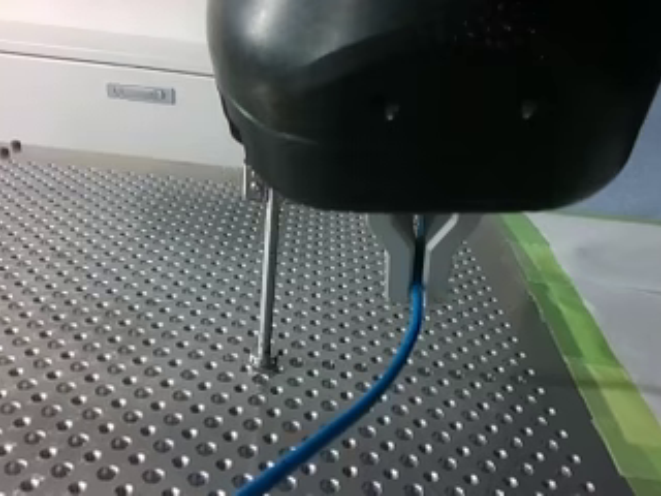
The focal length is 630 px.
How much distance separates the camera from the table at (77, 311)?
approximately 417mm
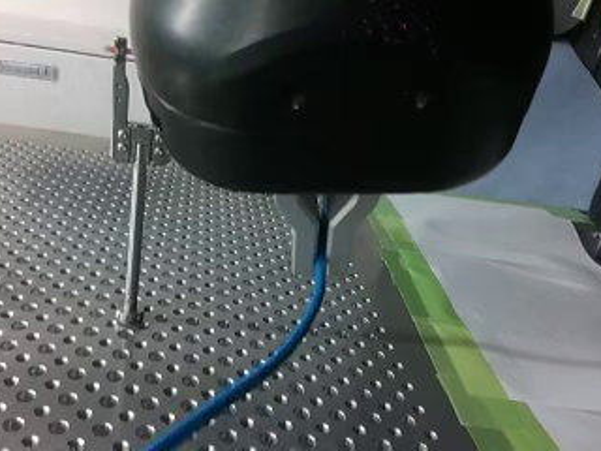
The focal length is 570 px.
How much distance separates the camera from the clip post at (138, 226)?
approximately 331mm
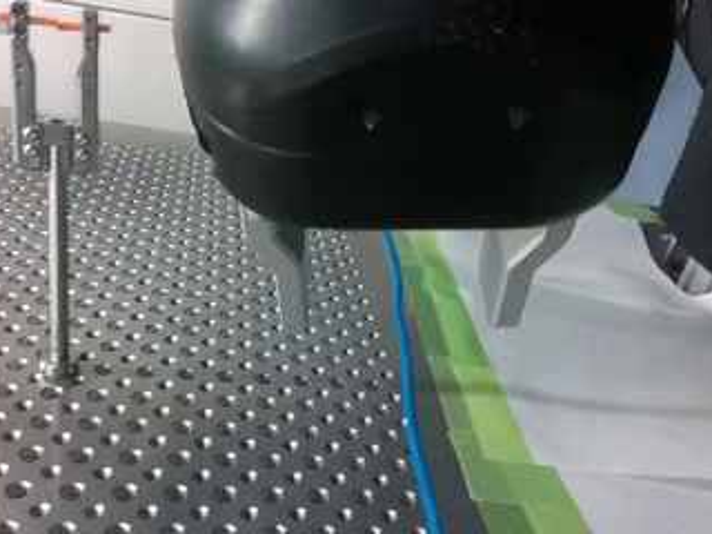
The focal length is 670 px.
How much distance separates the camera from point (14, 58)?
approximately 258mm
